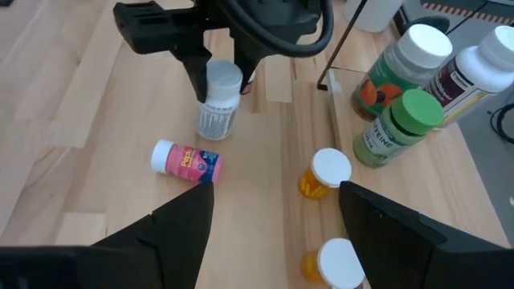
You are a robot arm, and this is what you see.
(1) Looking from the green bottle located at x=411, y=117 in the image, is the pink bottle located at x=193, y=164 up or down?
Solution: down
(2) Relative to the gripper, is the smaller white bottle located at x=217, y=111 on the right or the left in this photo?
Solution: left
(3) Hey, the gripper's getting a bit close to the white cap located at x=426, y=47 — which way should it scoot sideways to line up?
Solution: right
(4) In the image, to move the pink bottle located at x=193, y=164 to the white cap located at x=426, y=47, is the direction down or up?
Solution: up
(5) Tell me: does a rightward step of the gripper take it away from the pink bottle located at x=193, y=164?
Solution: yes
